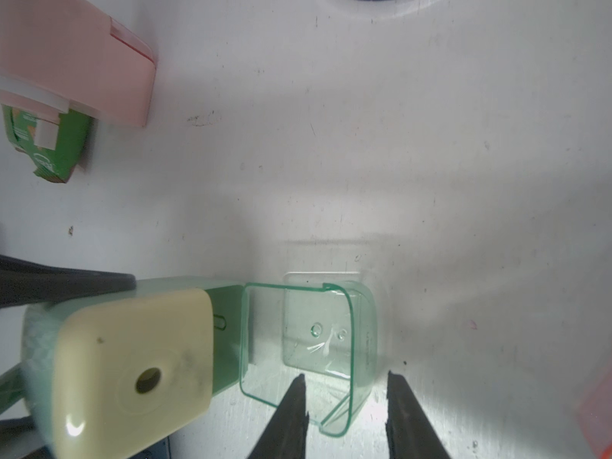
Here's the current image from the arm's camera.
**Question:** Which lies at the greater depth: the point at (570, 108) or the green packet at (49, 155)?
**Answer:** Measured from the camera, the farther of the point at (570, 108) and the green packet at (49, 155) is the green packet at (49, 155).

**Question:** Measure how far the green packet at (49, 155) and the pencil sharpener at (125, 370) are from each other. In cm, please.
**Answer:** A string stretched from the green packet at (49, 155) to the pencil sharpener at (125, 370) would measure 23.7 cm.

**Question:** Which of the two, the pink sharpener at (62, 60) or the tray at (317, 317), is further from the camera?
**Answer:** Comparing how far the pink sharpener at (62, 60) and the tray at (317, 317) are from the camera, the farther is the pink sharpener.

